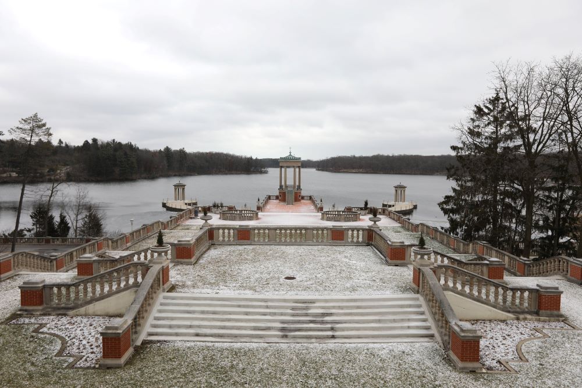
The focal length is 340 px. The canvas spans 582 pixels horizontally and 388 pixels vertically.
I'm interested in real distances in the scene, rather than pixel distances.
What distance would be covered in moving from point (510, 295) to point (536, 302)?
0.80 metres

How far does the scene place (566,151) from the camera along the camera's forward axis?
76.9 ft

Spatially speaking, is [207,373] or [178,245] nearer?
[207,373]

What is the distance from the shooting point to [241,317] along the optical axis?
938cm

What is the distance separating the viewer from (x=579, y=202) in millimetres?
22797

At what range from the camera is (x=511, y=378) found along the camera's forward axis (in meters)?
7.30

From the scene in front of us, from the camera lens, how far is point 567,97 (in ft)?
58.1

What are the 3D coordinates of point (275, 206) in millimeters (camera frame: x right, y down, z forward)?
(-1904, 1581, 42531)

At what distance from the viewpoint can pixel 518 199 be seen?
25.2 m

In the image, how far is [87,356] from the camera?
788cm

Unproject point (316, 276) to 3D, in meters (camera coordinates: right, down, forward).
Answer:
(0.90, 2.93, 12.21)

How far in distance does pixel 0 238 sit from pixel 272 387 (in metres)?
32.1

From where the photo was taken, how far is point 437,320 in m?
9.14

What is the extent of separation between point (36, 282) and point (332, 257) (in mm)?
10332

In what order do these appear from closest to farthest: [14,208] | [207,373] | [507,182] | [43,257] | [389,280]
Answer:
[207,373], [389,280], [43,257], [507,182], [14,208]

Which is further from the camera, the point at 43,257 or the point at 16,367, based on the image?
the point at 43,257

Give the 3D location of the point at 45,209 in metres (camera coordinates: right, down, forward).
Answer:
(-28.91, 1.78, 40.50)

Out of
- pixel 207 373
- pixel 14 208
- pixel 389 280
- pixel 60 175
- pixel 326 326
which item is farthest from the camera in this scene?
pixel 14 208

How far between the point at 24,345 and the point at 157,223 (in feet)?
53.4

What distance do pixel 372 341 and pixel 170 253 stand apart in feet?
29.2

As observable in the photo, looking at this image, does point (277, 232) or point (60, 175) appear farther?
point (60, 175)

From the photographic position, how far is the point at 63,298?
32.9 ft

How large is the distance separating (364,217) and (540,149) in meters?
16.0
